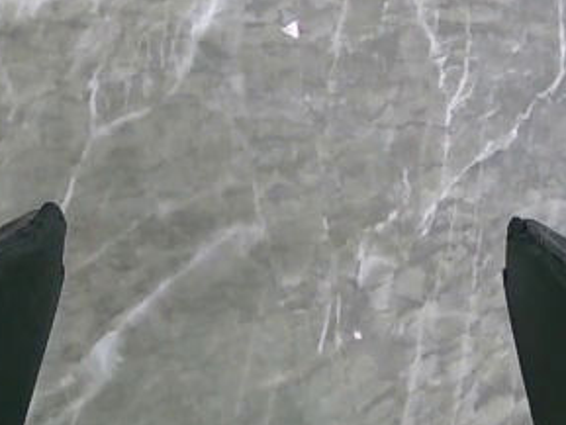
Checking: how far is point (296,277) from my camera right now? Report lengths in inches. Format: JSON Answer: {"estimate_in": 14.5}
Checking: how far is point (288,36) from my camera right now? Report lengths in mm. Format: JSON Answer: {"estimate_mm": 394}
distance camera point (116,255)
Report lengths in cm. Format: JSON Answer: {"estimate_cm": 33.3}
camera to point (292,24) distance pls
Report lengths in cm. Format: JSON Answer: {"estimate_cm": 39.7}
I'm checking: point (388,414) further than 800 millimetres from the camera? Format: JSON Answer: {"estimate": false}
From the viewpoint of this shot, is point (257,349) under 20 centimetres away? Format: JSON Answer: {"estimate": false}
